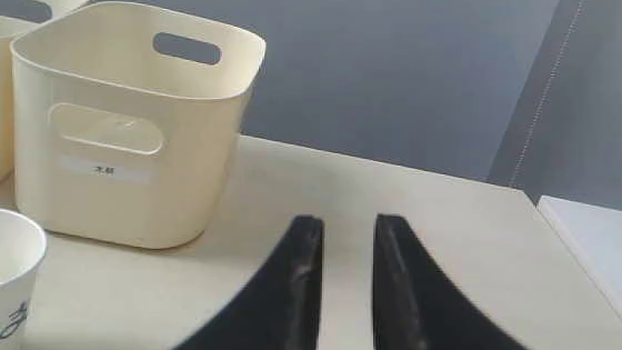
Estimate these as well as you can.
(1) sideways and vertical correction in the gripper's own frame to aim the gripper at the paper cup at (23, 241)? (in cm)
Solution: left by 19.2 / down by 11.6
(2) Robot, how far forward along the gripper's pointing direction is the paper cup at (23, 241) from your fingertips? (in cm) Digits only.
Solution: 17.8
